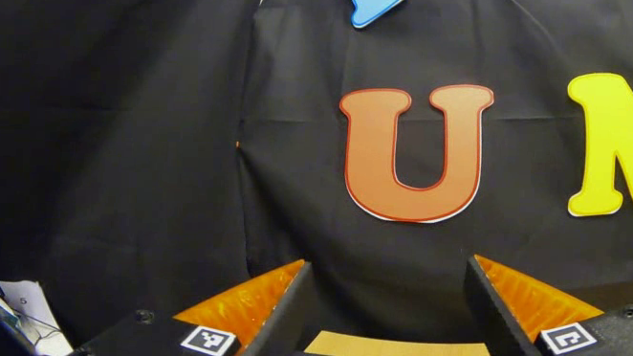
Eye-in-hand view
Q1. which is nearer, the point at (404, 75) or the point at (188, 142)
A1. The point at (404, 75)

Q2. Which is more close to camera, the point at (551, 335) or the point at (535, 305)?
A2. The point at (551, 335)

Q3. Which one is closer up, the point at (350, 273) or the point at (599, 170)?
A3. The point at (599, 170)

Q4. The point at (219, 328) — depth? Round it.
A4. 9 cm

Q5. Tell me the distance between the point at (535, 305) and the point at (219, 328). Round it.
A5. 11 cm

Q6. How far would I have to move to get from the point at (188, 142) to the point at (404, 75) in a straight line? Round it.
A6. 51 cm

